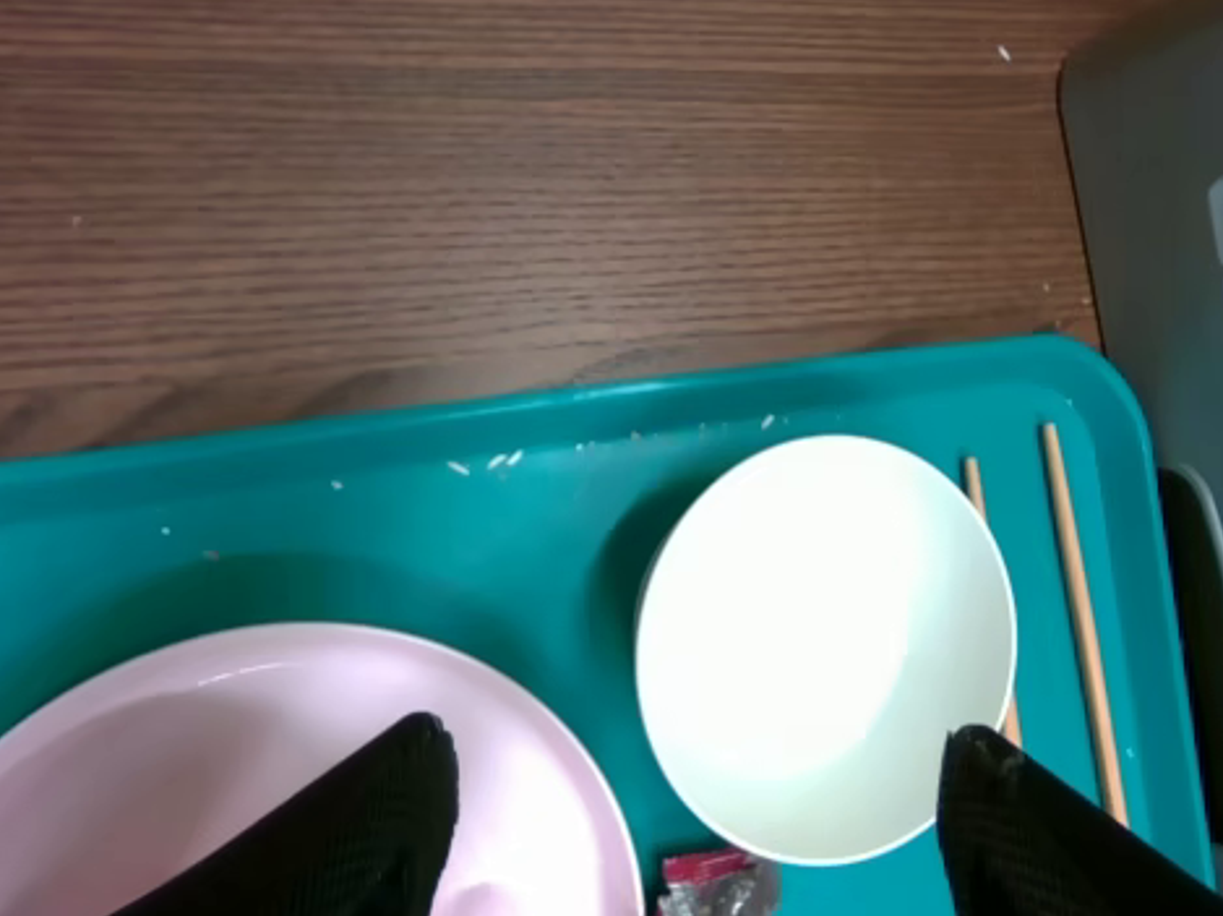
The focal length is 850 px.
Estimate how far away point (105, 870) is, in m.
0.215
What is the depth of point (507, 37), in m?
0.266
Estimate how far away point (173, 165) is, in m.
0.234
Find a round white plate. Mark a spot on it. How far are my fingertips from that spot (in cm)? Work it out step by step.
Where the fingertips would meet: pixel (692, 759), depth: about 9.5 cm
Round white plate: pixel (822, 638), depth: about 28.2 cm
Ahead = object depth - fingertip depth = 28.2 - 9.5 = 18.7 cm
Right of the fingertips: about 4.1 cm
Down from the fingertips: about 2.6 cm
Straight-line distance = sqrt(ahead^2 + right^2 + down^2) = sqrt(18.7^2 + 4.1^2 + 2.6^2) = 19.3 cm
